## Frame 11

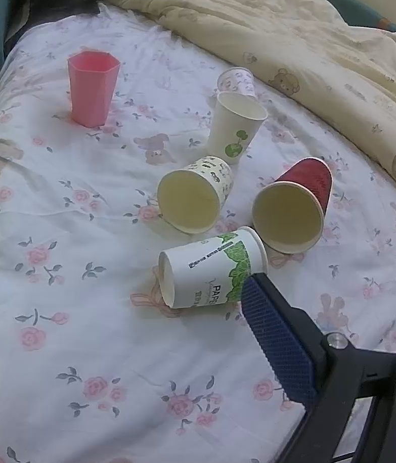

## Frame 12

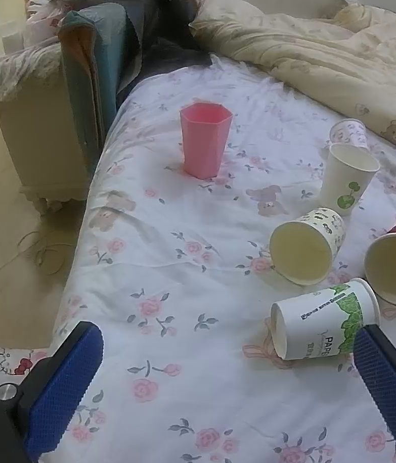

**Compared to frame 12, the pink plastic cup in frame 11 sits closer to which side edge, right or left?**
left

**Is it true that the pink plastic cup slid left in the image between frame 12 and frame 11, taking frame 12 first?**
yes

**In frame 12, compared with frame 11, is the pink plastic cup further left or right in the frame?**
right

